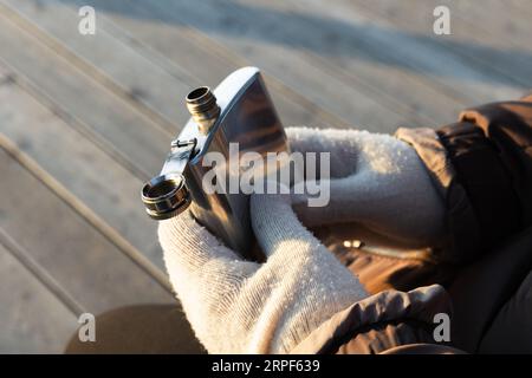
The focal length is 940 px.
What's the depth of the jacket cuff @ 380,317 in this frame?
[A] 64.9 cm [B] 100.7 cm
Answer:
[A] 64.9 cm
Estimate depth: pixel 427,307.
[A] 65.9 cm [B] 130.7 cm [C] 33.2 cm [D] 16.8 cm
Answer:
[A] 65.9 cm
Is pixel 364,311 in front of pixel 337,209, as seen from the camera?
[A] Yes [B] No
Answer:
[A] Yes
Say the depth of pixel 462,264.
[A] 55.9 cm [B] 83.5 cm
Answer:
[B] 83.5 cm
